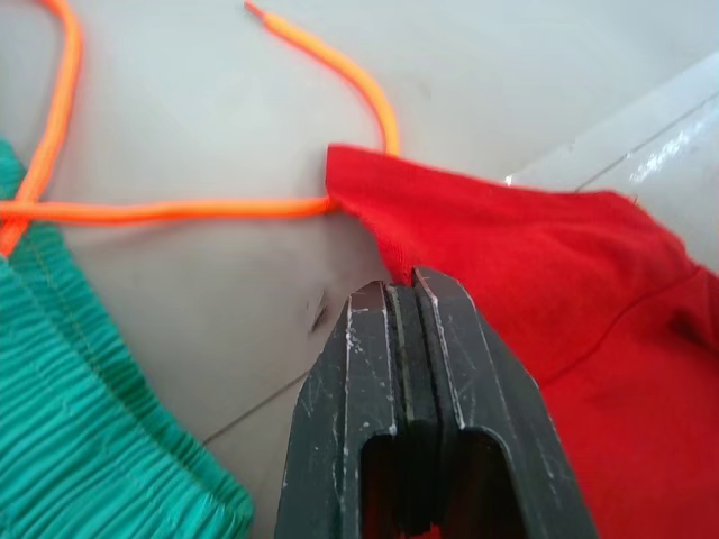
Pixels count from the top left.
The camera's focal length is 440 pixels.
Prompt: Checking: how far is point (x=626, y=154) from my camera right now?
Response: 21.2 centimeters.

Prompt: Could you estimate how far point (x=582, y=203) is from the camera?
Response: 15.4 centimeters.

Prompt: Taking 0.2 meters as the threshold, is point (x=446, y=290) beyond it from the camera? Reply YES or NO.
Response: NO.

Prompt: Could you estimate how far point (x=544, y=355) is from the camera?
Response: 11.9 centimeters.

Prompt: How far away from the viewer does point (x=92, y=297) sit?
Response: 10.7 centimeters.

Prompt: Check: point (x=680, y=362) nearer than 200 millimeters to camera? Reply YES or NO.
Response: YES.

